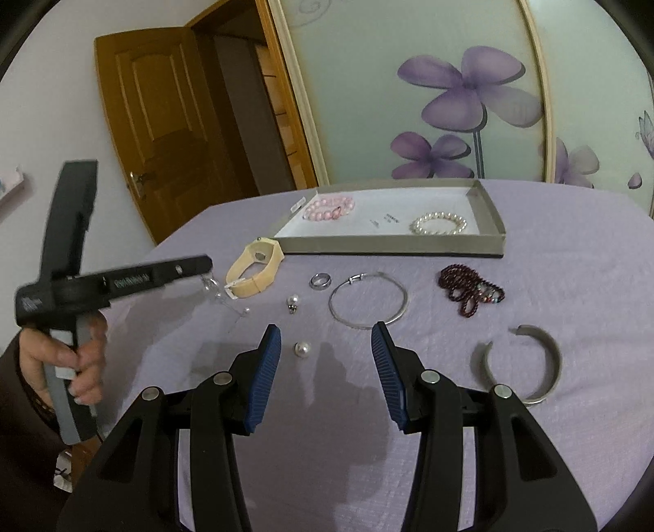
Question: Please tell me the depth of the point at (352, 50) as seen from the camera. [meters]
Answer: The camera is 0.568 m from the point at (352, 50).

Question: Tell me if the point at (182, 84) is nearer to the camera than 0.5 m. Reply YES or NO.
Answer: NO.

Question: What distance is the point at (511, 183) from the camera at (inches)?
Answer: 14.6 in from the camera.

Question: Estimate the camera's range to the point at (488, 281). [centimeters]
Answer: Somewhere near 20.1 cm.

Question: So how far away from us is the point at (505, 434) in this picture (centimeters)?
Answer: It's 4.5 cm away.

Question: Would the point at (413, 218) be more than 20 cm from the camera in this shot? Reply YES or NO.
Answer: YES.

